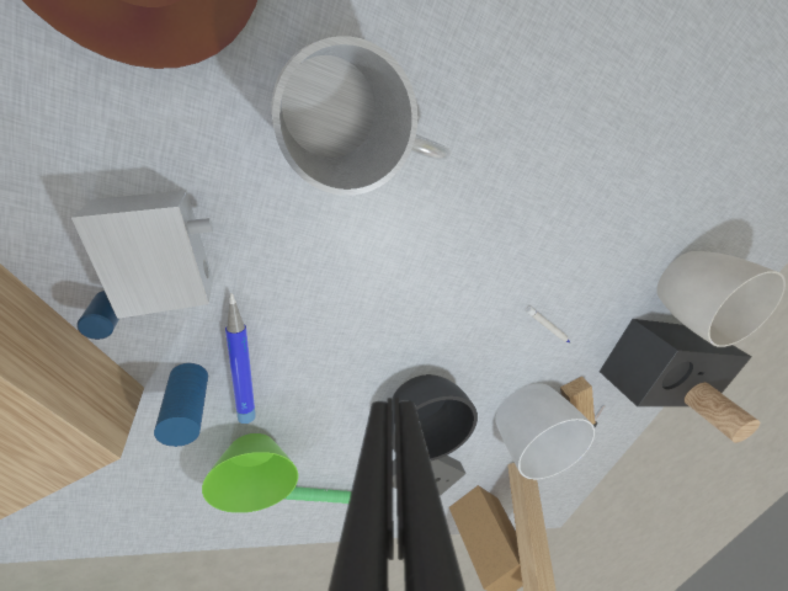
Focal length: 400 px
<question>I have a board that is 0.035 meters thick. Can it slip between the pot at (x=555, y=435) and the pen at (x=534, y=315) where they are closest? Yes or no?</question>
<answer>Yes.</answer>
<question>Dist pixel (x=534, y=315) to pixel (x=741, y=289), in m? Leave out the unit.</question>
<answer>0.262</answer>
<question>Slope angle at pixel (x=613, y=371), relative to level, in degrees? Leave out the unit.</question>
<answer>90</answer>
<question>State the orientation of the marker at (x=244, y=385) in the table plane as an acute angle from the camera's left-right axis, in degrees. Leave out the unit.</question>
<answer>84</answer>
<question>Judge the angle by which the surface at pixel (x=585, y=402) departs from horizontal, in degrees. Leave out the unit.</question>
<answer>0</answer>
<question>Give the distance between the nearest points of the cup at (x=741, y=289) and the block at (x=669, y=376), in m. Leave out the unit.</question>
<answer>0.018</answer>
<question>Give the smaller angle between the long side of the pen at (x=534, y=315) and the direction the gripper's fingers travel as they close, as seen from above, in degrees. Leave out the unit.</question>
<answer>42</answer>
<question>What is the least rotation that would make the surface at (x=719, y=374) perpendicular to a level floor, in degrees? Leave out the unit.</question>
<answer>90</answer>
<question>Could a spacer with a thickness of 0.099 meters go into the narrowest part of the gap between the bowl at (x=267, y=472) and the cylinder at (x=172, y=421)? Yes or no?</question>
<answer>No.</answer>
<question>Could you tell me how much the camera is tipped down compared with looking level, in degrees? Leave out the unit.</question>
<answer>55</answer>
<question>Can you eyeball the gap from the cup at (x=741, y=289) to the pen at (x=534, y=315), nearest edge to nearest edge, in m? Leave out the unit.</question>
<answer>0.122</answer>
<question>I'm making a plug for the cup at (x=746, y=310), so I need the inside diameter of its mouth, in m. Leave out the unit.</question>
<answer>0.093</answer>
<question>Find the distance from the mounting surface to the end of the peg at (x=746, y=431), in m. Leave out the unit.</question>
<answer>0.065</answer>
